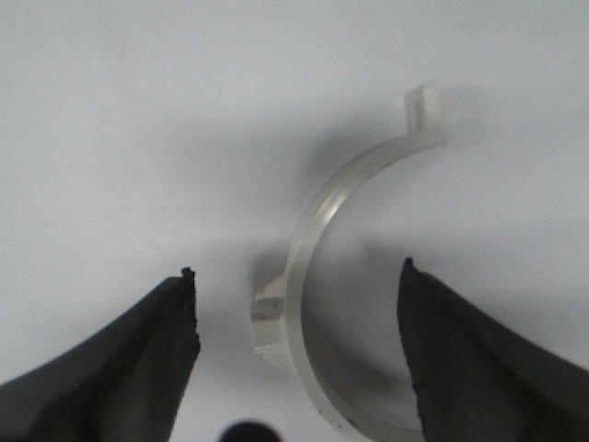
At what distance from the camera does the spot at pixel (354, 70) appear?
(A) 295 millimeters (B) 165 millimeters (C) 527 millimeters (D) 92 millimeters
(B)
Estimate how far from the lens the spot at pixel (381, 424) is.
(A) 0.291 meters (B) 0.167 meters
(B)
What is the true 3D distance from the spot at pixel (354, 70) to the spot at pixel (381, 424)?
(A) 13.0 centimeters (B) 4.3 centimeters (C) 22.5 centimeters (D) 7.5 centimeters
(A)
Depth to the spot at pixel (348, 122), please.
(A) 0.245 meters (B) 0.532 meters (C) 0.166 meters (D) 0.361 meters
(C)
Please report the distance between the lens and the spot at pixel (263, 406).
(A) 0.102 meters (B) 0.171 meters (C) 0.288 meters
(B)
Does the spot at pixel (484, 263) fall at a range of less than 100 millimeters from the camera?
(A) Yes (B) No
(B)
